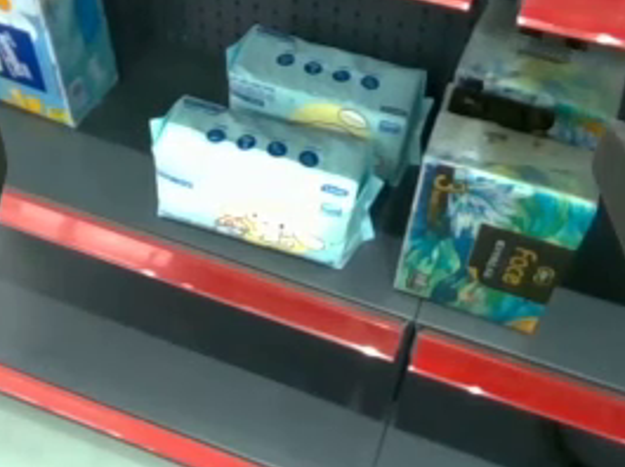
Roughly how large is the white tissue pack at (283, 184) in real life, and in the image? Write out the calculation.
Actual size ≈ 20.3 cm
Opposite edges: (152, 147), (367, 209)
Apparent size = √((367 - 152)² + (209 - 147)²) = 224 px
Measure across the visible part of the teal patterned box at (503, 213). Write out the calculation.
Actual size ≈ 12.8 cm
Opposite edges: (419, 184), (581, 241)
Apparent size = √((581 - 419)² + (241 - 184)²) = 172 px
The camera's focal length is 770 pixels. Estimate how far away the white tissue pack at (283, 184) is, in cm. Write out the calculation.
Distance from the camera = focal length × actual size / apparent size = 770 × 20.3 / 224 = 69.8 cm
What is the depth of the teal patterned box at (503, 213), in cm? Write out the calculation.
Distance from the camera = focal length × actual size / apparent size = 770 × 12.8 / 172 = 57.3 cm
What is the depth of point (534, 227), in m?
0.593
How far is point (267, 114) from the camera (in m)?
0.787
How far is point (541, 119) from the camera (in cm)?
61.3
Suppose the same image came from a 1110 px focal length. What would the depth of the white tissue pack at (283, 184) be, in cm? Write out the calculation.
Distance from the camera = focal length × actual size / apparent size = 1110 × 20.3 / 224 = 100.6 cm
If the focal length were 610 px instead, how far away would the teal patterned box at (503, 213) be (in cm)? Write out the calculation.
Distance from the camera = focal length × actual size / apparent size = 610 × 12.8 / 172 = 45.4 cm
